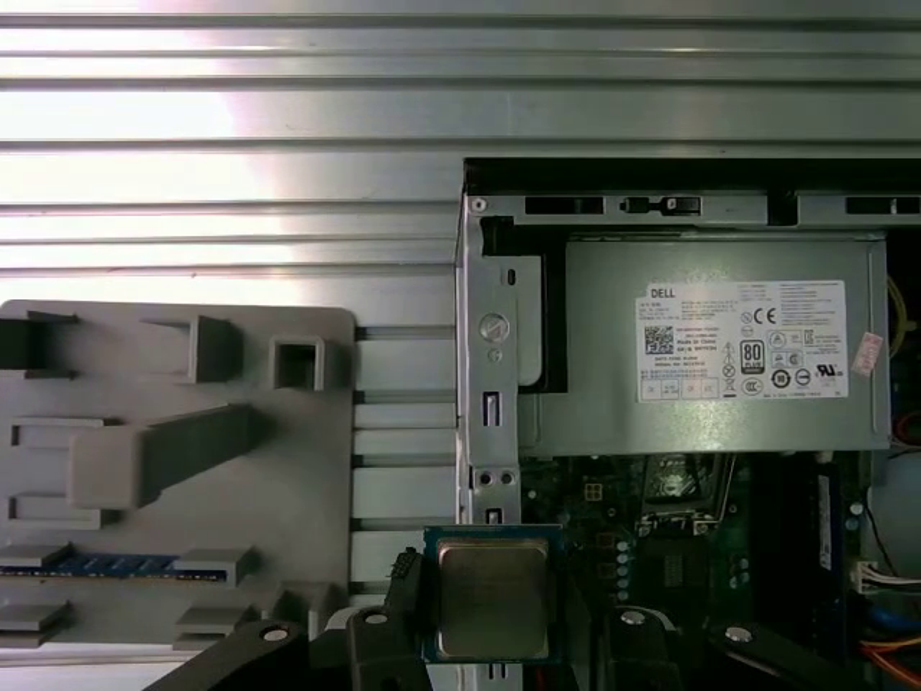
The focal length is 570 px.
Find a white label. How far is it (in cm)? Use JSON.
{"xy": [769, 339], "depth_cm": 20.4}
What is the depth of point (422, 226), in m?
0.360
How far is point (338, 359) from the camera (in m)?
0.349
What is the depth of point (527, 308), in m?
0.190
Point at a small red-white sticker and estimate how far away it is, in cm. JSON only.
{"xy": [871, 344], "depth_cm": 20.5}
